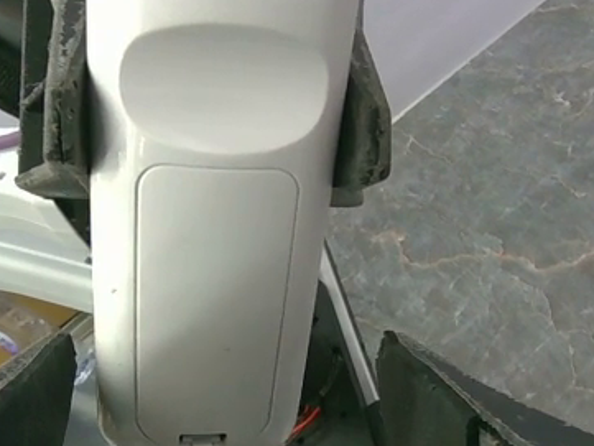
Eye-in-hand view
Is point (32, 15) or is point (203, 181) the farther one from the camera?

point (32, 15)

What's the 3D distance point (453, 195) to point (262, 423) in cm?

44.2 cm

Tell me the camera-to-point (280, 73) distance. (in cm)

10.5 cm

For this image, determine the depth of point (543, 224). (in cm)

46.7 cm

